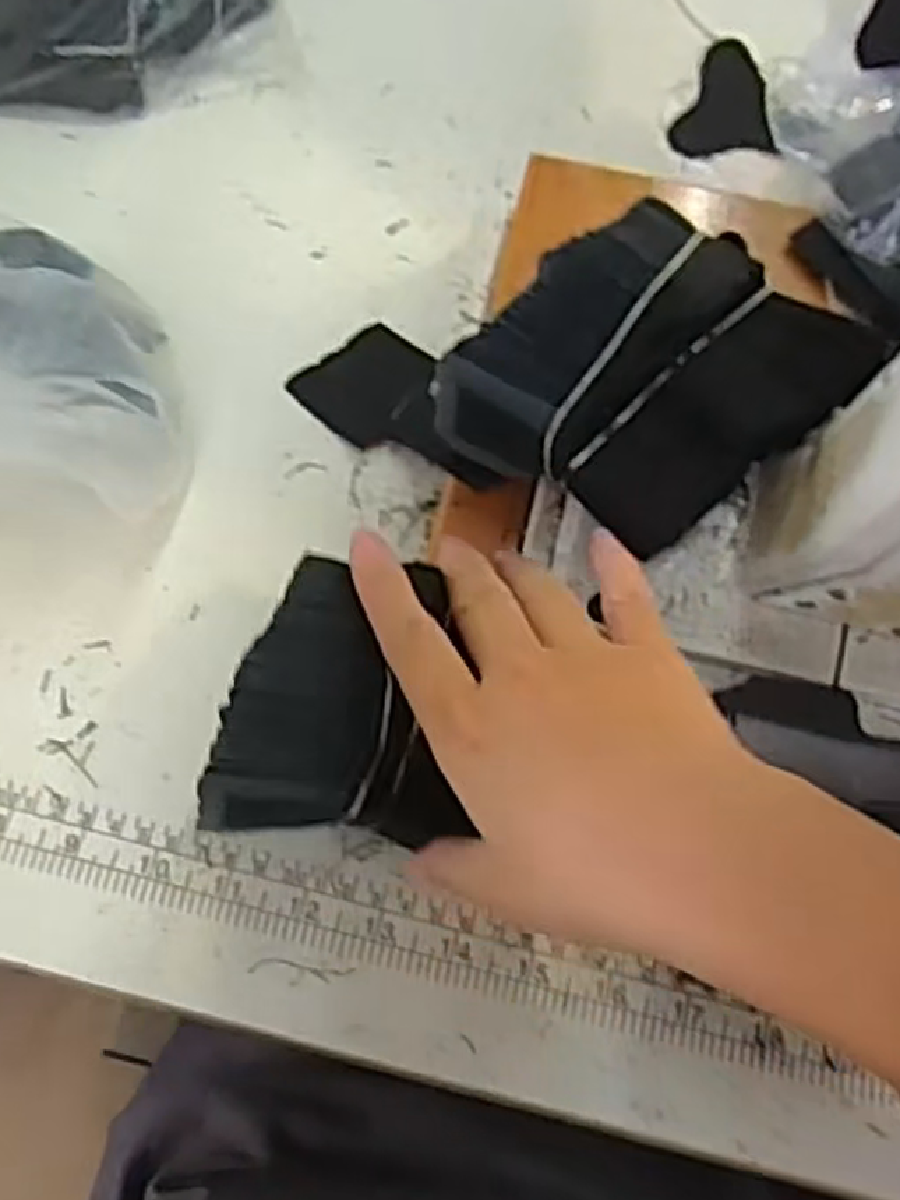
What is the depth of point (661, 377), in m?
0.320
